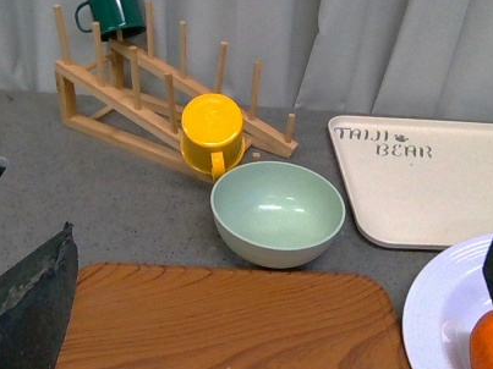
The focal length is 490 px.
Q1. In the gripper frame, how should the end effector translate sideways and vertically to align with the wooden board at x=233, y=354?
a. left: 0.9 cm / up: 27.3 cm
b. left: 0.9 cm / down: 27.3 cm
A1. b

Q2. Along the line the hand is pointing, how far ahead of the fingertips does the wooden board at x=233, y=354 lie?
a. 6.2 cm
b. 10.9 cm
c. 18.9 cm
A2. c

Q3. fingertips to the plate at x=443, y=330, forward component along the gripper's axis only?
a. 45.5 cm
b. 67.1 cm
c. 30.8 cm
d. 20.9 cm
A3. d

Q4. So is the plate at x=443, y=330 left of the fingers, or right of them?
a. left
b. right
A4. b

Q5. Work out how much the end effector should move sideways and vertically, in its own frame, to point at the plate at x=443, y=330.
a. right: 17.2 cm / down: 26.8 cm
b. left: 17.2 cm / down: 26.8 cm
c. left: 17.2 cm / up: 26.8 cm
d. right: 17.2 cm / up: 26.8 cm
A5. a

